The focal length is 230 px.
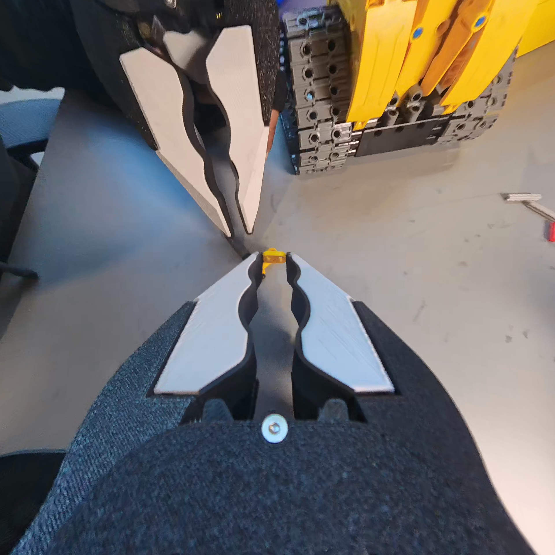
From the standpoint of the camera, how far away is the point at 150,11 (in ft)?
0.342

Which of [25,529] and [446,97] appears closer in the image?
[25,529]

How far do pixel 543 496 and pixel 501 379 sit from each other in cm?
5.7

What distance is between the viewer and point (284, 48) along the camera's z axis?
0.168 meters

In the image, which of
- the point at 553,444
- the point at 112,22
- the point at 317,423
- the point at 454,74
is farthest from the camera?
the point at 454,74

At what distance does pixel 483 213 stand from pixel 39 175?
15.06 inches

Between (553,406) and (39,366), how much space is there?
32.5cm

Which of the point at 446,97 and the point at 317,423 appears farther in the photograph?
the point at 446,97

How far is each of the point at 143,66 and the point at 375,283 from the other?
0.596 feet

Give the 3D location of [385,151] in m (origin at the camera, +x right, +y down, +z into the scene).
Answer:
(0.088, -0.103, 0.190)

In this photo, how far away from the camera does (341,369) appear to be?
2.69 inches

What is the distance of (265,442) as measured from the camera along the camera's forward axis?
50 mm

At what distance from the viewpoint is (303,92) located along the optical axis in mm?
154

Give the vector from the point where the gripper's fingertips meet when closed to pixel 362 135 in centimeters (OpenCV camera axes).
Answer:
(6.2, -9.0, 1.8)

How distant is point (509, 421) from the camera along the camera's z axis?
0.136m

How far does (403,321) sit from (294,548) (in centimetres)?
14.7

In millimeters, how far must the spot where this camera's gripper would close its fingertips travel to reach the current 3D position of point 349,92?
120

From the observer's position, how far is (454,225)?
0.179 meters

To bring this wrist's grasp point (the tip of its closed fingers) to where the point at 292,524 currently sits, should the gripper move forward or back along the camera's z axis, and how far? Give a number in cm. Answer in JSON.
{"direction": "back", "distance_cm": 11.4}

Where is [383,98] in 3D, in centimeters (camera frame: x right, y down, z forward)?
(6.5, -11.0, 14.3)

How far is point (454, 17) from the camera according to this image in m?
0.128

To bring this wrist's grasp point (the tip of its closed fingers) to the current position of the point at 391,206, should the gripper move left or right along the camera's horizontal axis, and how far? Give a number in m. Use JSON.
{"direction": "right", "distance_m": 0.092}

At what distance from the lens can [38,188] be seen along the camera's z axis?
0.208m

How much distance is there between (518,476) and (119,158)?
1.204 ft

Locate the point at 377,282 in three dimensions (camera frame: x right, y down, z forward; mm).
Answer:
(72, 4, 167)

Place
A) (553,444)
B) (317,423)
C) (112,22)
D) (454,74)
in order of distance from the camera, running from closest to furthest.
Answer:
(317,423) → (112,22) → (553,444) → (454,74)

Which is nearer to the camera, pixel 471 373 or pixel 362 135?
pixel 471 373
